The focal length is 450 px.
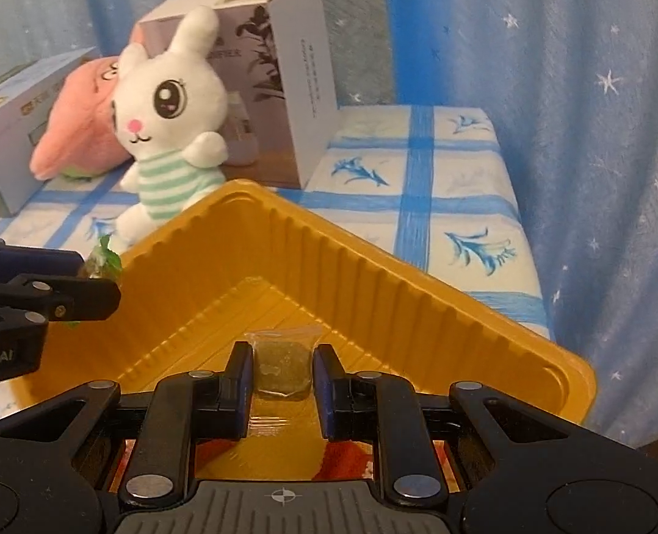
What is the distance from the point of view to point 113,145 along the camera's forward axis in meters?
0.46

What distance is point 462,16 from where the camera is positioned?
47.1 centimetres

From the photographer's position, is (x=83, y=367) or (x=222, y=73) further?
(x=222, y=73)

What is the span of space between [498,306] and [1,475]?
1.003 feet

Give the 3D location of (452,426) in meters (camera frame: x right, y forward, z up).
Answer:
(0.026, 0.088, -0.033)

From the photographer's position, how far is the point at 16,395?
20.9cm

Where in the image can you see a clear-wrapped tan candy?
[281,364]

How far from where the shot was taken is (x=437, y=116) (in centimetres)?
51.8

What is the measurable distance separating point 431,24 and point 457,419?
535 mm

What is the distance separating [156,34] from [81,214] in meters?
0.21

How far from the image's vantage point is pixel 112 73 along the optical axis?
442 mm

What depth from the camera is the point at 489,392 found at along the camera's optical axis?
89mm

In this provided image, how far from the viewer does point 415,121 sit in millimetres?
515

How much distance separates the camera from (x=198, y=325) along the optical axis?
1.041ft

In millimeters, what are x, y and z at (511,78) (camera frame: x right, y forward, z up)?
(224, 488, 221)

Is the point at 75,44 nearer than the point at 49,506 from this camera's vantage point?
No

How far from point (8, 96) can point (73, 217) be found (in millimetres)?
209

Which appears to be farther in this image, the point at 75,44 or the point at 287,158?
the point at 75,44
